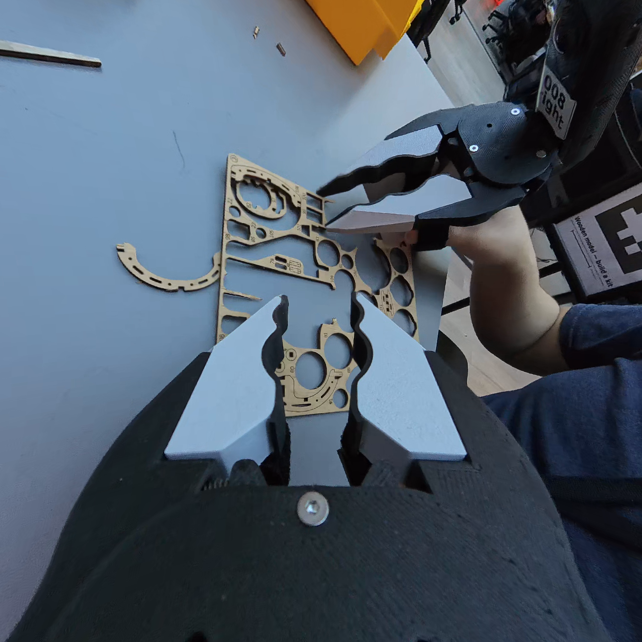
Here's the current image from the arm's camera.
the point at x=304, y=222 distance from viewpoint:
20.3 cm
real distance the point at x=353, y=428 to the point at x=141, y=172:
17.1 cm
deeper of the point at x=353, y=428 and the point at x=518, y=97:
the point at x=518, y=97
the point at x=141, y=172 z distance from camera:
14.8 cm
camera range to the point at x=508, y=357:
38.4 cm
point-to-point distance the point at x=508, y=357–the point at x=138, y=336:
43.9 cm
